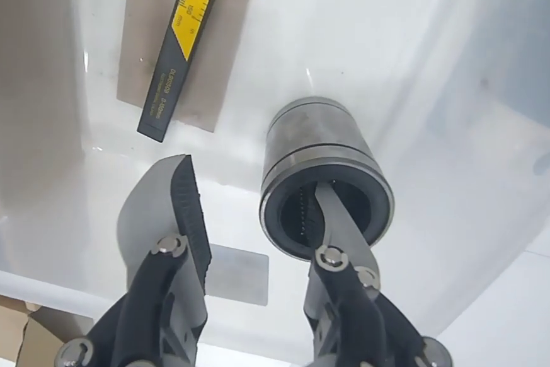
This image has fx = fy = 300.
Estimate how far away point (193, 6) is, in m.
0.137
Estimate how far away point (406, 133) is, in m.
0.165
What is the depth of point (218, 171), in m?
0.191
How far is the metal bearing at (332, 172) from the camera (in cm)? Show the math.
True size ~ 4.4 cm
Edges: (260, 188), (376, 163)
Size in pixels = sqrt((376 - 260)**2 + (188 - 163)**2) = 119 px
Distance = focal length * true size / size in pixels = 300 * 4.4 / 119 = 11.1 cm
